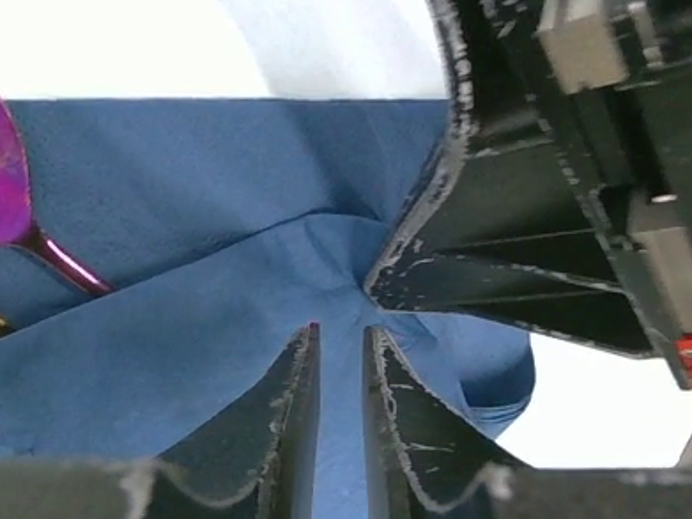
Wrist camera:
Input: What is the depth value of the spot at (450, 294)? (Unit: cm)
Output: 17.4 cm.
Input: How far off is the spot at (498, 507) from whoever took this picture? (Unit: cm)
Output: Approximately 3.3 cm.
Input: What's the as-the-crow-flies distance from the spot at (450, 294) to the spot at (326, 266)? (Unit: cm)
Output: Straight line: 3.4 cm.
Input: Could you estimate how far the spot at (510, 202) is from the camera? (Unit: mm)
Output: 142 mm.
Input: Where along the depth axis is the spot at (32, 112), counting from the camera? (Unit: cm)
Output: Roughly 13.6 cm.
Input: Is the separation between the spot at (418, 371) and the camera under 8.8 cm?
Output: Nope.
